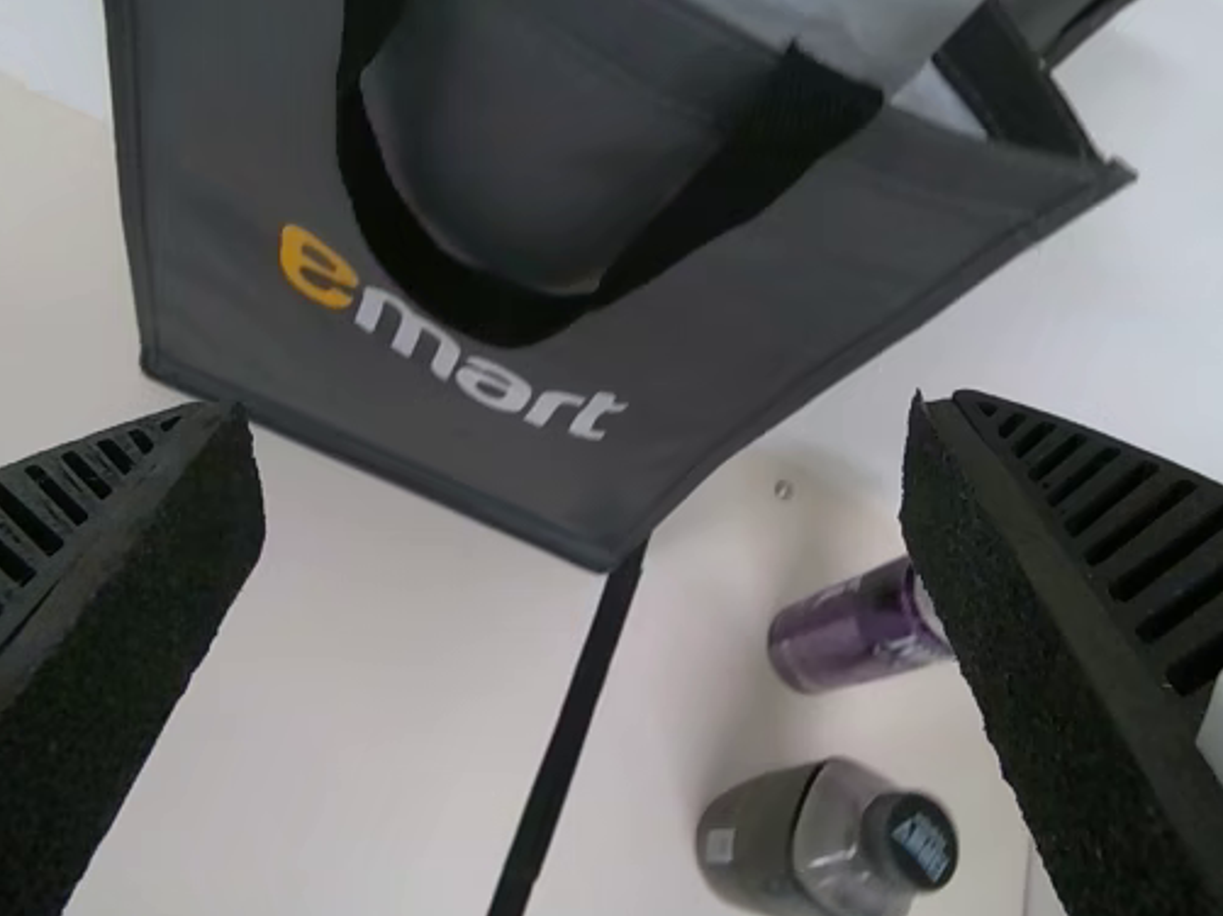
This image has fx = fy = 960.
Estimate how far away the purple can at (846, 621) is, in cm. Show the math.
Physical size ~ 5.2 cm
Endpoints: (833, 588), (870, 678)
Apparent size = sqrt((870 - 833)**2 + (678 - 588)**2) = 97 px
Distance from the camera = focal length * physical size / apparent size = 960 * 5.2 / 97 = 51.5 cm
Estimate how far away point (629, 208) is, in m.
0.28
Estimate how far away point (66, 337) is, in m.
0.52
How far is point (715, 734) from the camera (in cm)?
56.0
